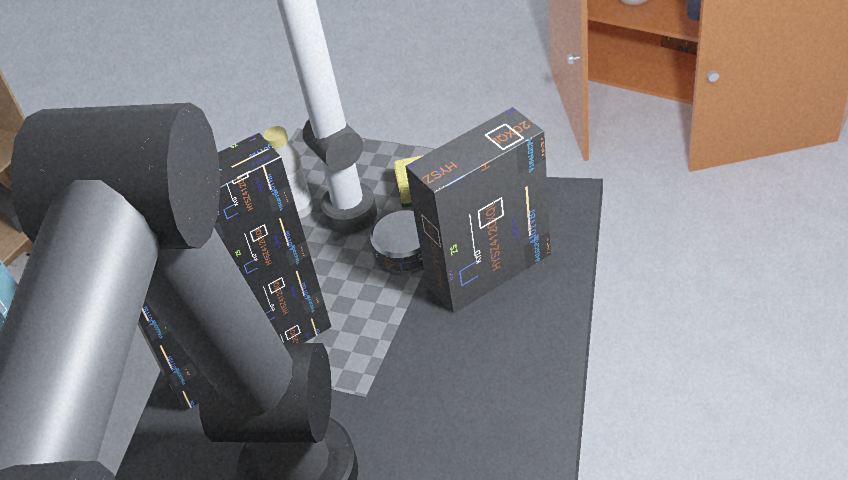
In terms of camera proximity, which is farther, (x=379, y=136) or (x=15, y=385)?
(x=379, y=136)

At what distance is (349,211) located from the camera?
1.38 m

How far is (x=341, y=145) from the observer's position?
4.267ft

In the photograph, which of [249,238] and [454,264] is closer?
[249,238]

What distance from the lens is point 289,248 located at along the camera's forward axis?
1.17m

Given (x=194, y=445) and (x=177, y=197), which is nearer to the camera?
(x=177, y=197)

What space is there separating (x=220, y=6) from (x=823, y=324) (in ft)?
7.31

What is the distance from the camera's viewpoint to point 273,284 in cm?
119.3

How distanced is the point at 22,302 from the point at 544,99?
2.47 m

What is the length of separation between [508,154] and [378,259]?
0.26m

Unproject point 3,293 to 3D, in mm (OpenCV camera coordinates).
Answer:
(-461, 59, 1138)

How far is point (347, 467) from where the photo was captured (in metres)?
1.11

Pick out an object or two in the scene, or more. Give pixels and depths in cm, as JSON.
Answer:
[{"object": "box", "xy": [481, 208], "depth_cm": 119.8}]

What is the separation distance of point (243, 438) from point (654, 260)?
1.67 m

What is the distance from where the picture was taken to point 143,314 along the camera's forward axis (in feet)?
3.64

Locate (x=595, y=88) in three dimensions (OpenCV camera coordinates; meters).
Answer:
(0.493, -0.436, 2.985)

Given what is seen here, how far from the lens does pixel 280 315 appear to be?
1229 mm

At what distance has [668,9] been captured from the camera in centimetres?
282.7
